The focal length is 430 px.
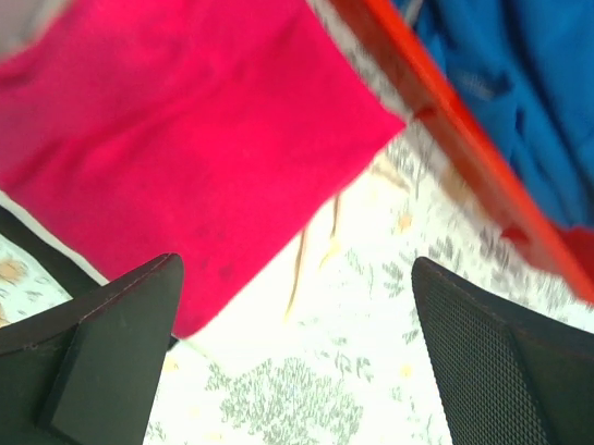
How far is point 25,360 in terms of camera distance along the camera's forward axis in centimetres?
6.6

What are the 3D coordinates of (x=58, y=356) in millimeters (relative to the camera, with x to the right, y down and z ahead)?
(-42, 23, 75)

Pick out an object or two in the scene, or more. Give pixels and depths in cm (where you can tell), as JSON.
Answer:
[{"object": "folded crimson-pink t-shirt", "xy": [177, 111], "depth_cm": 25.1}, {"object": "red bin", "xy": [448, 133]}, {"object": "blue t-shirt", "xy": [546, 57], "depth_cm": 31.8}]

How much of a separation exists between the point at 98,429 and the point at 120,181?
18.0 centimetres

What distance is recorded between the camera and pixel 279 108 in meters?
0.268

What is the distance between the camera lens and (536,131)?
1.078 feet

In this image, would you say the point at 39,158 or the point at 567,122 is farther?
the point at 567,122

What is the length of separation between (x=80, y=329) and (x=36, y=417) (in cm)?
1.8

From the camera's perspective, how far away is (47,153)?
0.772 feet

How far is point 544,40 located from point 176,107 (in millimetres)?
275

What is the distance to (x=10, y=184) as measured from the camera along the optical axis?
23.8cm

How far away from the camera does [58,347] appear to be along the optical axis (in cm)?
7.5

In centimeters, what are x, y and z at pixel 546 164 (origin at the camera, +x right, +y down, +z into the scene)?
(20.3, -4.7, 34.3)

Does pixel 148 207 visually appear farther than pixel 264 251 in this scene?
No

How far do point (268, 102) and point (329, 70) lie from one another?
44 mm

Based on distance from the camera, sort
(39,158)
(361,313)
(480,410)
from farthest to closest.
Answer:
(361,313) → (39,158) → (480,410)

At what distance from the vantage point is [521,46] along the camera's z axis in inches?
12.74

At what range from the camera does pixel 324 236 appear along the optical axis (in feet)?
1.081
